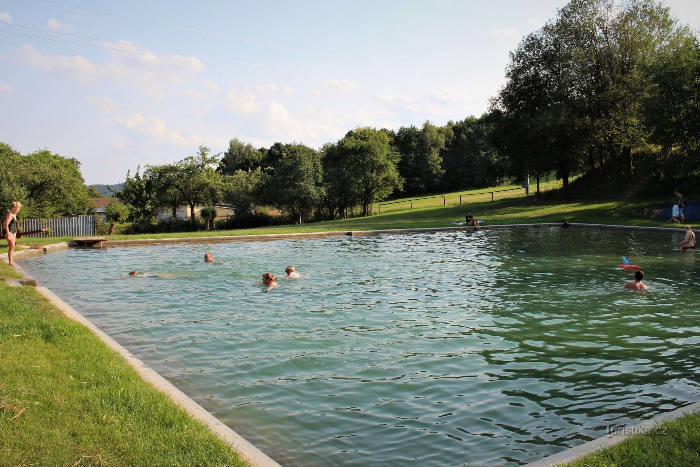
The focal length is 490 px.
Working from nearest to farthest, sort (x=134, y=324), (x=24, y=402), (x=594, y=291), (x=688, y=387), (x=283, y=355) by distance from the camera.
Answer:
(x=24, y=402), (x=688, y=387), (x=283, y=355), (x=134, y=324), (x=594, y=291)

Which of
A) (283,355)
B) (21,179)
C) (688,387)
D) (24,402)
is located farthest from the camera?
(21,179)

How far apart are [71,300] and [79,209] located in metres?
34.5

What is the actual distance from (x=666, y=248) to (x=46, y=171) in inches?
1569

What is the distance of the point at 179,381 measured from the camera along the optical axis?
6652mm

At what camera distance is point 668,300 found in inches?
409

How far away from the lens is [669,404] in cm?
555

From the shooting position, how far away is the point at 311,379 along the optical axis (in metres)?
6.75

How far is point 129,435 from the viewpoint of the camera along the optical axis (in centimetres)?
414

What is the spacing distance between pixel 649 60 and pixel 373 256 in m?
25.5

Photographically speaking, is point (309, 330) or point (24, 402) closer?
point (24, 402)

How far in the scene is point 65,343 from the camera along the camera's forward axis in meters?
6.67

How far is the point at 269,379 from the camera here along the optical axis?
6768 mm

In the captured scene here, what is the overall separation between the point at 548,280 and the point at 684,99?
825 inches

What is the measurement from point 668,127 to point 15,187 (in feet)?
131

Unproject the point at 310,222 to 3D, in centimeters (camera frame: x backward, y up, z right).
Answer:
(-5066, 119, -412)

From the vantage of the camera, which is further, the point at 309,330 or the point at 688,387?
the point at 309,330

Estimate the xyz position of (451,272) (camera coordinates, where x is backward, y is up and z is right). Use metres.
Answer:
(-14.47, -1.14, 2.96)

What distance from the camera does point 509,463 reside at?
4.55m

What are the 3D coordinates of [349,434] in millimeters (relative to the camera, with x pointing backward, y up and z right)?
(-5220, -2115, -3)

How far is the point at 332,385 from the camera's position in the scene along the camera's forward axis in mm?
6516

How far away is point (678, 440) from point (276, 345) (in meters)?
5.72

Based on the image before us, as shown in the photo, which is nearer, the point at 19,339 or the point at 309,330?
the point at 19,339
